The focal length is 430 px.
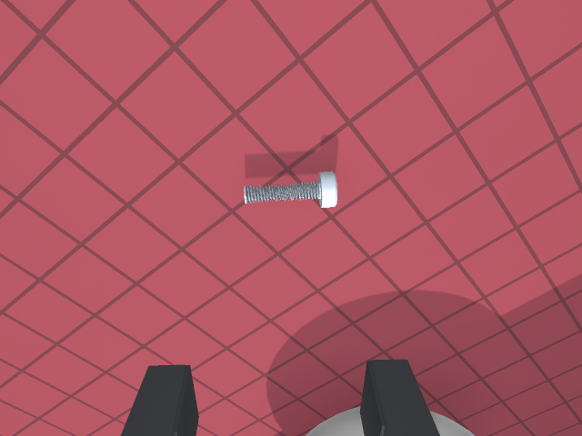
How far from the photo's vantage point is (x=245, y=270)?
21.5 cm

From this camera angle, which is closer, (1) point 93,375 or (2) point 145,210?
(2) point 145,210

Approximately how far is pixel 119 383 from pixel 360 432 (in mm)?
142

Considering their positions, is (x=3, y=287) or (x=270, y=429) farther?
(x=270, y=429)

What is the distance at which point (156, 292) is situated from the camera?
22.0 cm

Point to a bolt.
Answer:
(305, 191)

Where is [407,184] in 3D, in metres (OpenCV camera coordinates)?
(0.052, -0.015, 0.194)

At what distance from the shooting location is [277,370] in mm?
258

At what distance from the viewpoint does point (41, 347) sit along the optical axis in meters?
0.236

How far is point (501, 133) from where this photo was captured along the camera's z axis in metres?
0.183

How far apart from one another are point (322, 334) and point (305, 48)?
15.4 centimetres

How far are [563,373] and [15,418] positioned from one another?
34.6cm

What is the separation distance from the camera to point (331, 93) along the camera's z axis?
169 mm

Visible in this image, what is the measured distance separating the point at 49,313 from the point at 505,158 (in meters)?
0.233

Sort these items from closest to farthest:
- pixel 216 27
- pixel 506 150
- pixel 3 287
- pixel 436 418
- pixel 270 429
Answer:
pixel 216 27 → pixel 506 150 → pixel 3 287 → pixel 436 418 → pixel 270 429

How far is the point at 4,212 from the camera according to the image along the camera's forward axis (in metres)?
0.189

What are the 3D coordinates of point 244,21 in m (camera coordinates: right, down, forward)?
(-0.017, -0.070, 0.154)

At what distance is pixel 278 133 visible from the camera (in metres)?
0.177
